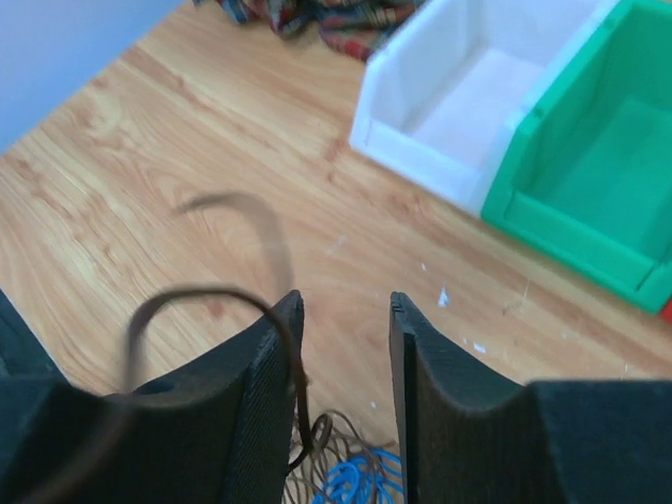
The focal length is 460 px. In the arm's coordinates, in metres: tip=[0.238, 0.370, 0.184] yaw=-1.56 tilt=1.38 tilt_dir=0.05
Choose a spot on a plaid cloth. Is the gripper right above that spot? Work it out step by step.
Plaid cloth: at (359, 16)
Spot straight below the gripper: (408, 403)
Gap right in the image ≈ -0.030 m
Gap up in the image ≈ 0.357 m
Image right, in the arm's axes = (cos(yaw), sin(yaw)) = (cos(-1.56), sin(-1.56)) = (0.011, -1.000)
Image up, in the arm's axes = (-sin(yaw), cos(yaw)) = (1.000, 0.011)
Move = gap right × image right + gap up × image up = -0.030 × (0.011, -1.000) + 0.357 × (1.000, 0.011) = (0.357, 0.034) m
Goal = tip + move = (0.238, 0.370) + (0.357, 0.034) = (0.595, 0.404) m
Distance to move = √(0.357² + 0.034²) = 0.359 m
Lined up (within 0.02 m)? 0.359 ≥ 0.02, so no
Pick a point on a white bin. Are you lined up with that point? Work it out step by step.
White bin: at (466, 67)
Spot straight below the gripper: (408, 403)
Gap right in the image ≈ 0.065 m
Gap up in the image ≈ 0.287 m
Image right, in the arm's axes = (cos(yaw), sin(yaw)) = (cos(-1.56), sin(-1.56)) = (0.011, -1.000)
Image up, in the arm's axes = (-sin(yaw), cos(yaw)) = (1.000, 0.011)
Move = gap right × image right + gap up × image up = 0.065 × (0.011, -1.000) + 0.287 × (1.000, 0.011) = (0.288, -0.062) m
Goal = tip + move = (0.238, 0.370) + (0.288, -0.062) = (0.526, 0.308) m
Distance to move = √(0.288² + (-0.062)²) = 0.295 m
Lined up (within 0.02 m)? 0.295 ≥ 0.02, so no
